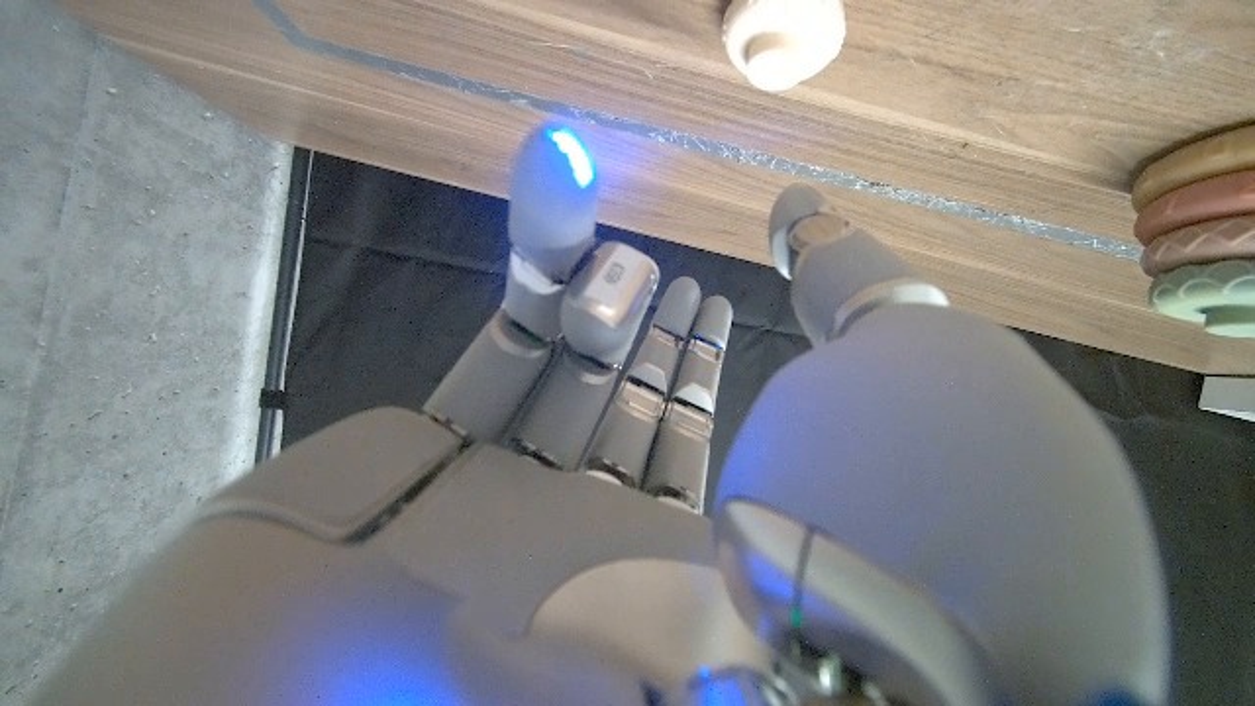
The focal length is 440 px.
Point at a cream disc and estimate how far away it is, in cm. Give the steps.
Pixel: (783, 36)
Edges: (724, 46), (840, 46)
Apparent span = 840 − 724 = 116 px
Real span ≈ 4.8 cm
Depth = focal length × real span ÷ apparent span = 440 × 4.8 ÷ 116 = 18.2 cm
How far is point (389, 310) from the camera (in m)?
0.600
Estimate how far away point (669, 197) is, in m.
0.421
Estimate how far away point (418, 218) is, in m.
0.586
